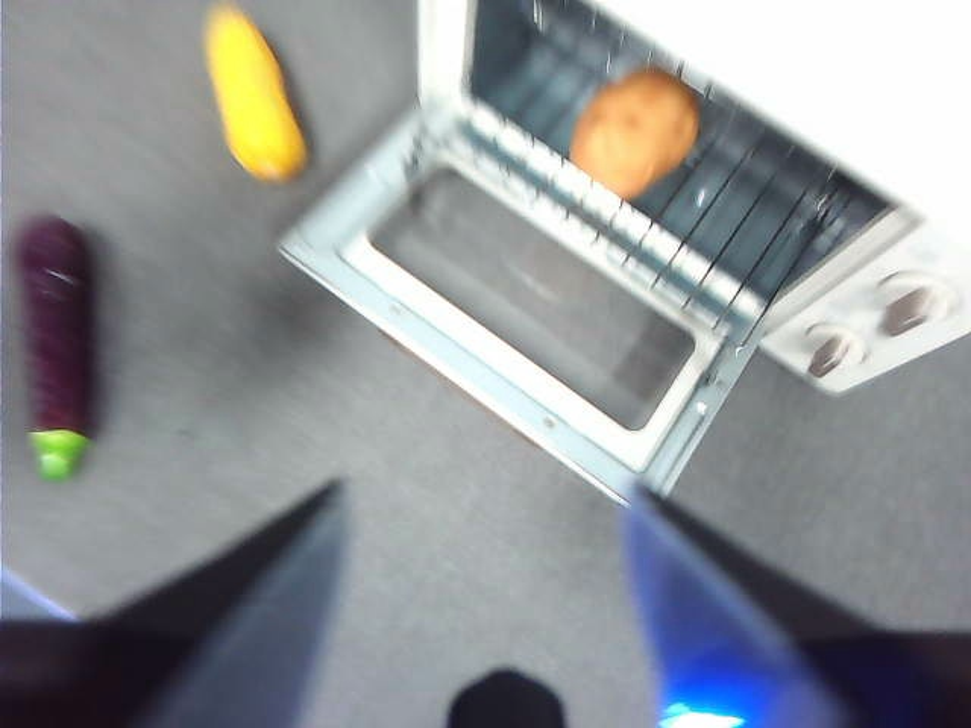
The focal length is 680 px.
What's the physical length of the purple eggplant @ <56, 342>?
Probably 16.7 centimetres.
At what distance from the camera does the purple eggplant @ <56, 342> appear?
The purple eggplant @ <56, 342> sits about 41.9 centimetres away.
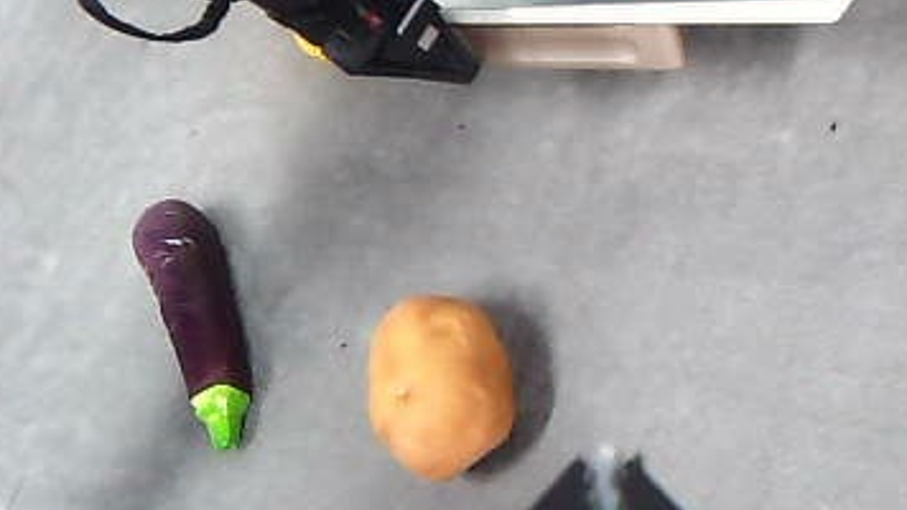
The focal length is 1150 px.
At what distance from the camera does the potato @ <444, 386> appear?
The potato @ <444, 386> sits about 49.3 centimetres away.
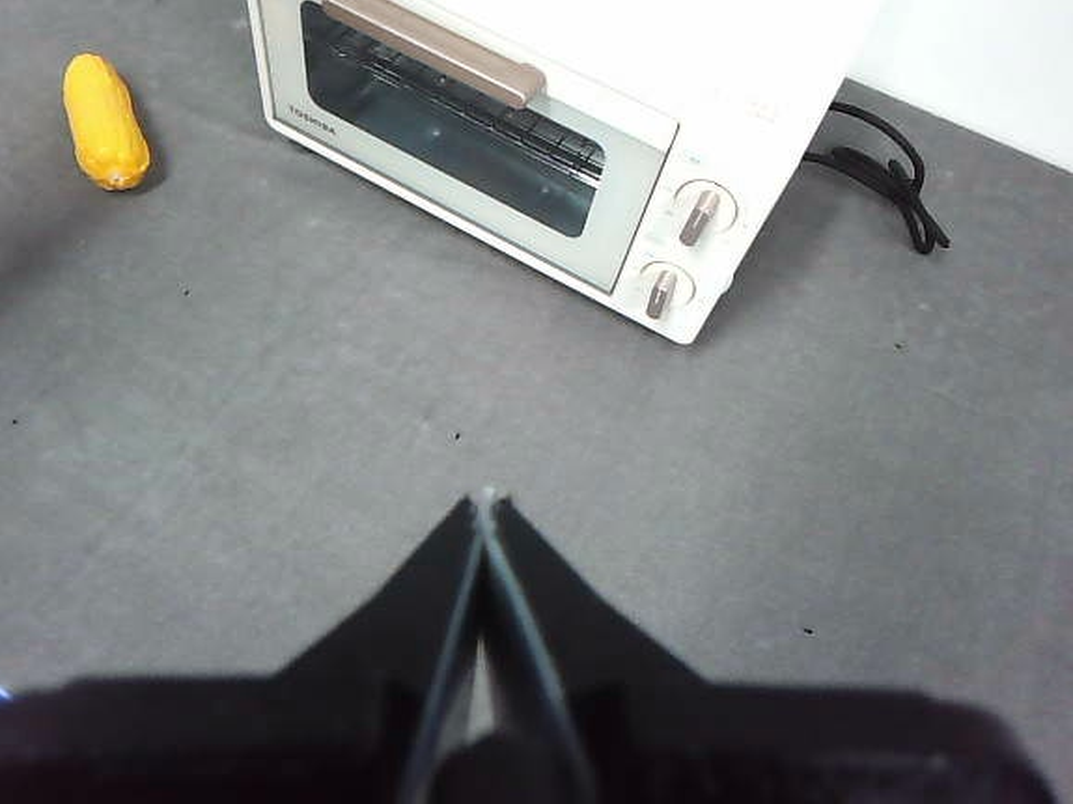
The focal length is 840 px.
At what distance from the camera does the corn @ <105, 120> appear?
The corn @ <105, 120> sits about 61.6 centimetres away.
